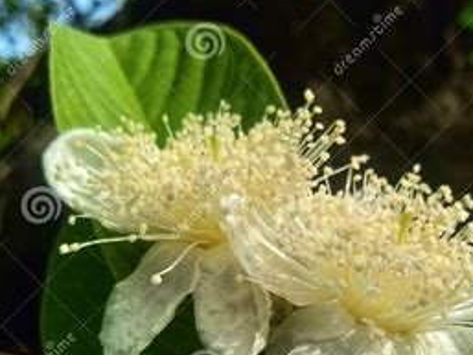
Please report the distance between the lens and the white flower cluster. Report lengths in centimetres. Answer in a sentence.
From where the picture was taken, the white flower cluster is about 19.8 centimetres away.

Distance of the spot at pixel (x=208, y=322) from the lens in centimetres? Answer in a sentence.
Seen from the camera, the spot at pixel (x=208, y=322) lies at a depth of 19.9 centimetres.

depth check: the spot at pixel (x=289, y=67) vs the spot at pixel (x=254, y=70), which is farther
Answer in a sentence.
Seen from the camera, of the spot at pixel (x=289, y=67) and the spot at pixel (x=254, y=70) the further one is the spot at pixel (x=289, y=67).

